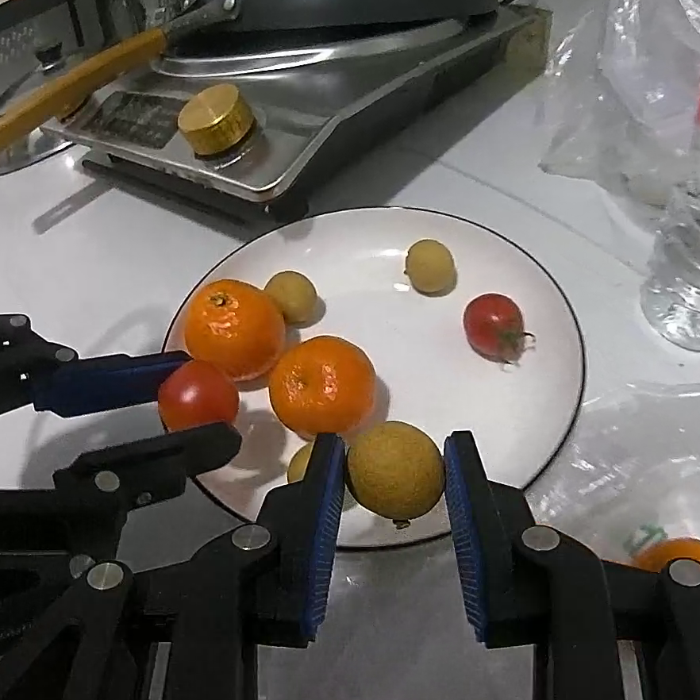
How far away does the tomato at (x=198, y=394) sit from the point where this was shot? I need it in centimeters. Digits only.
Answer:
15.0
check: width of the small yellow fruit at (x=432, y=272) < 4.3 cm? Write 1 for yes and 0 for no.
Answer:
1
Along the viewing direction, how far away is the small yellow fruit at (x=432, y=272)? I need it in centimeters. Digits only.
Answer:
23.5
